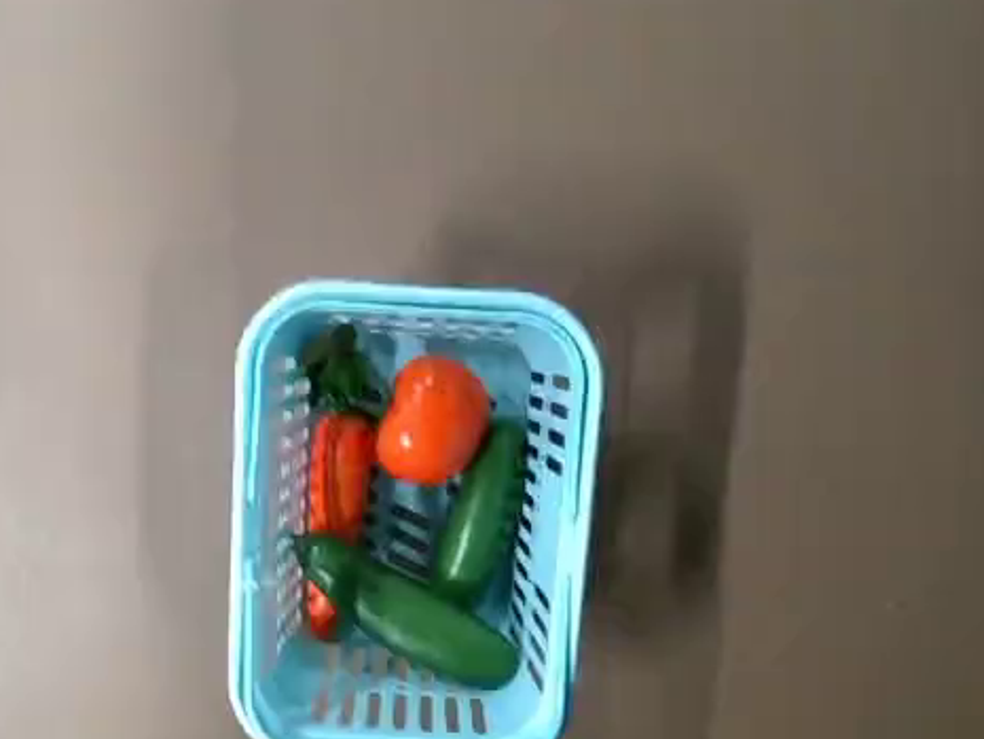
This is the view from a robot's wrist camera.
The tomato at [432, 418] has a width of 67 millimetres.
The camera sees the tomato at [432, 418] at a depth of 518 millimetres.
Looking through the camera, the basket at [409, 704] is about 532 millimetres away.
